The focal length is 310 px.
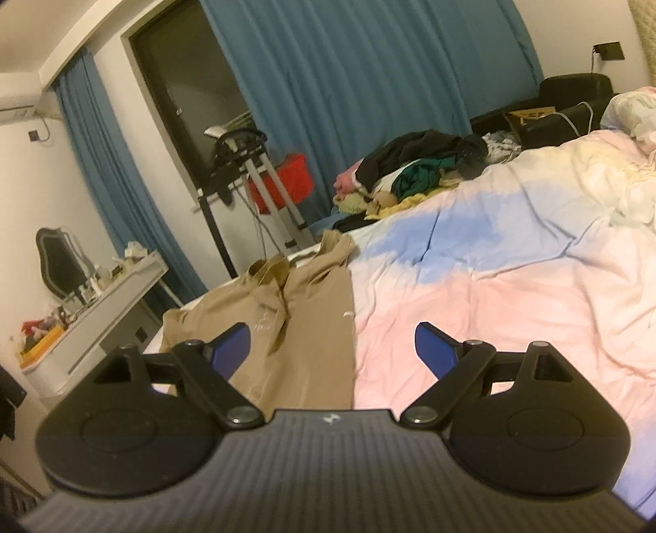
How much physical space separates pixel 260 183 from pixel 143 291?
109.2 cm

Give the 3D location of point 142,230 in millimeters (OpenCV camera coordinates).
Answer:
(-1312, -182, 1789)

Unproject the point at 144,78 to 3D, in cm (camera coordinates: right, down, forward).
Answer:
(-123.9, -117.1, 145.7)

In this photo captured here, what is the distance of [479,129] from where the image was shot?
4.319 ft

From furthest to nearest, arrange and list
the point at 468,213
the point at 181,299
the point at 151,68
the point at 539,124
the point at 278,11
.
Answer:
1. the point at 181,299
2. the point at 151,68
3. the point at 278,11
4. the point at 539,124
5. the point at 468,213

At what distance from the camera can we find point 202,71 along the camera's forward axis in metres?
1.463

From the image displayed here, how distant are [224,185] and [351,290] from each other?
1.474m

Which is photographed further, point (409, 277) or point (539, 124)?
point (539, 124)

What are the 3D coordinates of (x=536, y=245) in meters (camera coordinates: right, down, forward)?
(0.290, -0.017, 0.368)

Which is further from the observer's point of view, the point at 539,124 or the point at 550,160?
the point at 539,124

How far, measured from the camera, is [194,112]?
5.255 feet

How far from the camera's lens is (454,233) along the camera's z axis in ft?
1.621

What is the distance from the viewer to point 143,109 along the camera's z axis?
4.885 ft

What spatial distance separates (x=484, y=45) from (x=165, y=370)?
1.691 metres

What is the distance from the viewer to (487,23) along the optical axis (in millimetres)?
1040

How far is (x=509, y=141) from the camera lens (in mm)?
1164

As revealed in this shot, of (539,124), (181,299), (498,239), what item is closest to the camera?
(498,239)

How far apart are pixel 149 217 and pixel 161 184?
23.7cm

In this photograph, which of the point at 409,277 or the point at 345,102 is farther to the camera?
the point at 345,102

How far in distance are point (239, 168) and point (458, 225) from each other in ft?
3.072

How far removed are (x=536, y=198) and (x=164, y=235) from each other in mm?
2055

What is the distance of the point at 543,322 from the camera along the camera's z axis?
0.864 feet

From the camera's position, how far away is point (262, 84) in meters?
1.310
